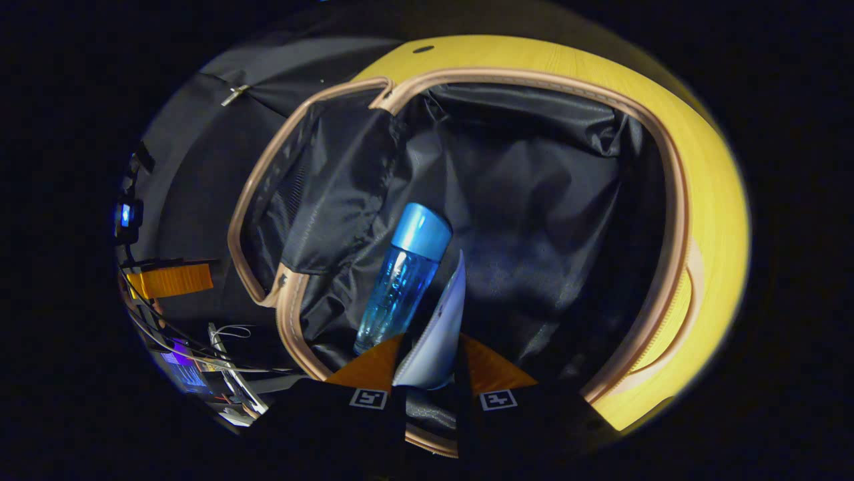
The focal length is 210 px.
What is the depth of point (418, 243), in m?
0.145
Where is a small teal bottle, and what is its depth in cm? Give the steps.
Location: (422, 234)
Endpoints: (378, 275), (423, 293)
Size in pixels = √((423 - 378)² + (293 - 275)²) = 48 px
Real size ≈ 3.5 cm
Depth = focal length · real size / size in pixels = 210 · 3.5 / 48 = 15.3 cm
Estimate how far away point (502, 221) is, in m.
0.166
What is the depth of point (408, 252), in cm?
14.5
